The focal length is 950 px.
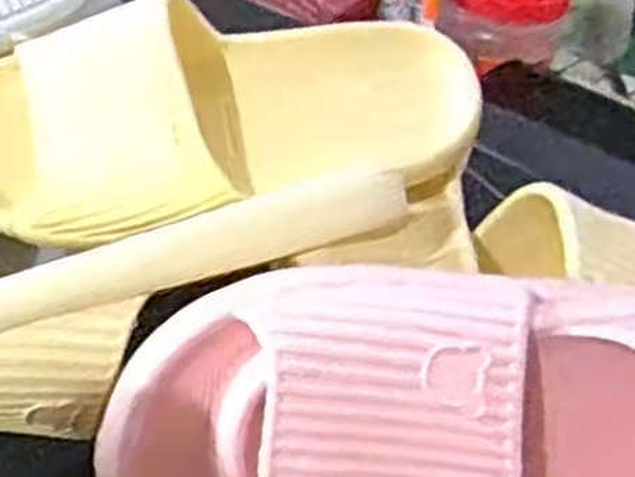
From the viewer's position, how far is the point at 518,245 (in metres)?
0.486

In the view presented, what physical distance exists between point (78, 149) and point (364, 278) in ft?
0.508

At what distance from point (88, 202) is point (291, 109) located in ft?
0.376

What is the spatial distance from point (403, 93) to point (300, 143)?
5.3 cm

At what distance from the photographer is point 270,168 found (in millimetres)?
480

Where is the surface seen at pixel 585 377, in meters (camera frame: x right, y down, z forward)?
(0.099, 0.054, 0.398)

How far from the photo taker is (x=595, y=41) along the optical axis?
106.3 centimetres

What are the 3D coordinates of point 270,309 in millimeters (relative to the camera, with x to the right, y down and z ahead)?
(-17, 24, 330)

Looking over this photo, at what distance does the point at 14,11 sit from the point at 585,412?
0.316 meters

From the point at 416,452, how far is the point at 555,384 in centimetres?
10.6

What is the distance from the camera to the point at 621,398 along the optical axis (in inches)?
15.28

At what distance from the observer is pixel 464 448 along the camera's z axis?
32.3cm

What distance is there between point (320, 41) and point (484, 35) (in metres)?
0.358

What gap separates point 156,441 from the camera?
1.079 ft

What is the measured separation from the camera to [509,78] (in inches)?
31.45

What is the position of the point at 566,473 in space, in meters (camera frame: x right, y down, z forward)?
(0.094, 0.094, 0.407)

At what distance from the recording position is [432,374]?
12.76 inches

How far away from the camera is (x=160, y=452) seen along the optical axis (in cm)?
33.1
